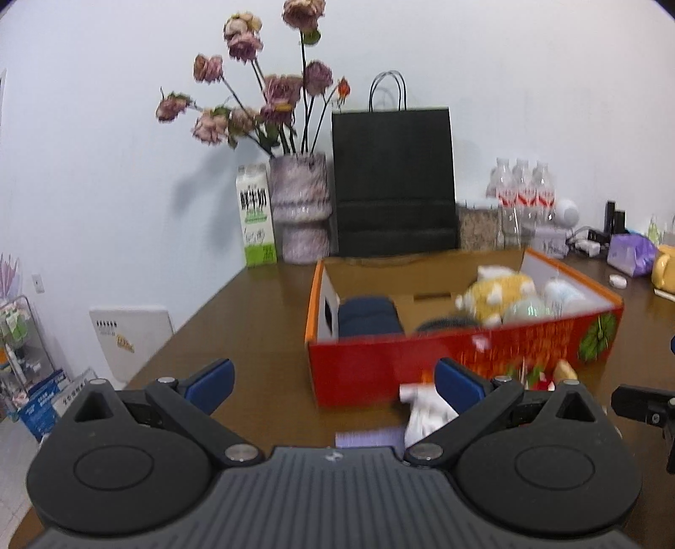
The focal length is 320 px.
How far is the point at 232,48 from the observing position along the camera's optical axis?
1.371ft

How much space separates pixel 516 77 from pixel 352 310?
2.501 feet

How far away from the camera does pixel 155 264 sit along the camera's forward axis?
2.871 feet

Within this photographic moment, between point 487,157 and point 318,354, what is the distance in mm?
707

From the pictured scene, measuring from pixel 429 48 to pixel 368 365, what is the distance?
77.5 centimetres

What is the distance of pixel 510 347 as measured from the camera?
234mm

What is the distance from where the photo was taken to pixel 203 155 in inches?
29.65

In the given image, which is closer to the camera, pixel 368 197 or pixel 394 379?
pixel 394 379

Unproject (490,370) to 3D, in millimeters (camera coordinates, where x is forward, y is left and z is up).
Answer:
(242, -135, -76)

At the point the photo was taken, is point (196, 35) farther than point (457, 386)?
Yes

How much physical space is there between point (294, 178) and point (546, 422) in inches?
25.34

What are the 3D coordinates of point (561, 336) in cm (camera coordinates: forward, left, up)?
(23.2, -20.9, -5.0)

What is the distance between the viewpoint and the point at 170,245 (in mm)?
850

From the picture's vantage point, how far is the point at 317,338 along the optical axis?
251 mm

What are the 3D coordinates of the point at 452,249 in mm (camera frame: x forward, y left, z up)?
(659, -258, 73)

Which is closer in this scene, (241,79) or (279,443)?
(279,443)

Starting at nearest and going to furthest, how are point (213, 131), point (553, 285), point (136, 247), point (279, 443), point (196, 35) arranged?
point (279, 443), point (553, 285), point (213, 131), point (196, 35), point (136, 247)

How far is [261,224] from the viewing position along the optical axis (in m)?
0.704

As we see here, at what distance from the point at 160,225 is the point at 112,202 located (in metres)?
0.226

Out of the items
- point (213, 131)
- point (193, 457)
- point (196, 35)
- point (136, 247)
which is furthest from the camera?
point (136, 247)

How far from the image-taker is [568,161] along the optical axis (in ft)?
2.141

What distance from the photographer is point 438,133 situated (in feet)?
1.911

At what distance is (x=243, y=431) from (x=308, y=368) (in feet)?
0.354
